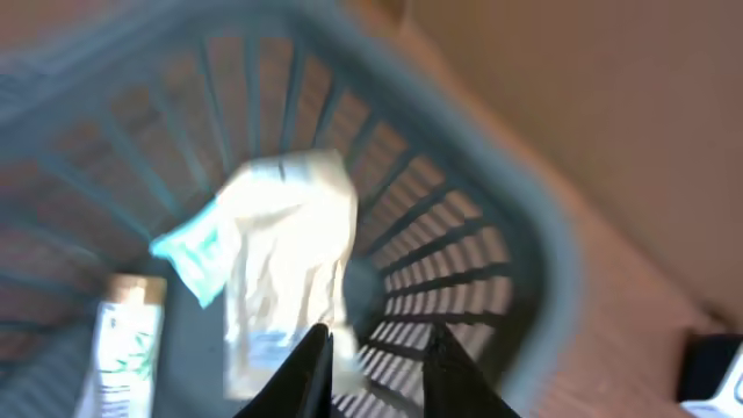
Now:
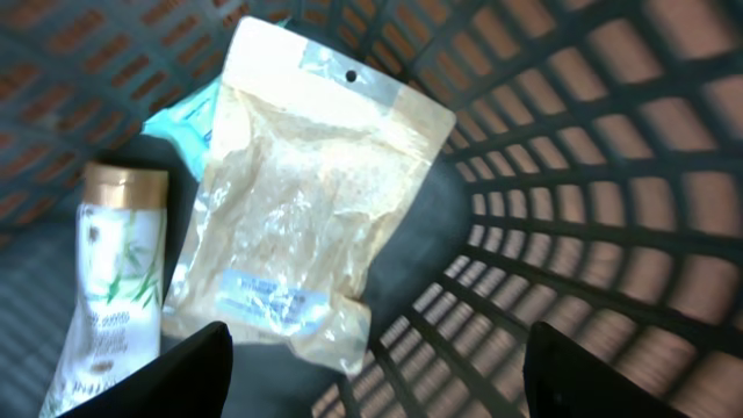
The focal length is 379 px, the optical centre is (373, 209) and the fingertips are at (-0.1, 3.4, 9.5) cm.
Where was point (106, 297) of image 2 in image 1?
[117, 372]
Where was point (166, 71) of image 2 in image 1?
[166, 205]
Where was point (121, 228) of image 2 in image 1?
[133, 318]
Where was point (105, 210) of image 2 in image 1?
[123, 305]
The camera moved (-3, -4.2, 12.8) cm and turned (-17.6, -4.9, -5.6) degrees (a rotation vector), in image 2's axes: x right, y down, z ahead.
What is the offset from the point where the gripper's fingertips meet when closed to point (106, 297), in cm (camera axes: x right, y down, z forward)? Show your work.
Match in image 1: (117, 372)
Lens distortion: small
With the camera's turn undone = (117, 372) rotated by (17.6, 4.9, 5.6) degrees = (169, 221)
Parallax in y = 221 - 297 = -76 px
Pixels from centre = 221 - 209 = 12 px
Depth = (focal length * move down - pixels from centre * move ahead) / parallax = (379 * (-4.2) - 12 * 12.8) / (-76) = (-1591.8 - 153.6) / (-76) = -1745.4 / (-76) = 23.0 cm
Right of the camera ≈ -16.5 cm
Down from the camera ≈ 5.4 cm
From the fingertips = (right, down, depth) - fingertips = (-16.5, 5.4, 23.0) - (-0.1, 3.4, 9.5) = (-16.4, 2.0, 13.5) cm
Between the fingers? no
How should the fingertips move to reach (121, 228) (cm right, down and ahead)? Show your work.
Match in image 1: (133, 318)
Lens distortion: small
With the camera's turn undone = (133, 318) rotated by (17.6, 4.9, 5.6) degrees = (179, 176)
Parallax in x = 179 - 121 = 58 px
Pixels from centre = 179 - 373 = -194 px
Depth = (focal length * move right - pixels from centre * move ahead) / parallax = (379 * (-3) - (-194) * 12.8) / 58 = (-1137 - (-2483.2)) / 58 = 1346.2 / 58 = 23.2 cm
Right of the camera ≈ -15.7 cm
Down from the camera ≈ 1.1 cm
From the fingertips = (right, down, depth) - fingertips = (-15.7, 1.1, 23.2) - (-0.1, 3.4, 9.5) = (-15.6, -2.3, 13.7) cm
Between the fingers? no
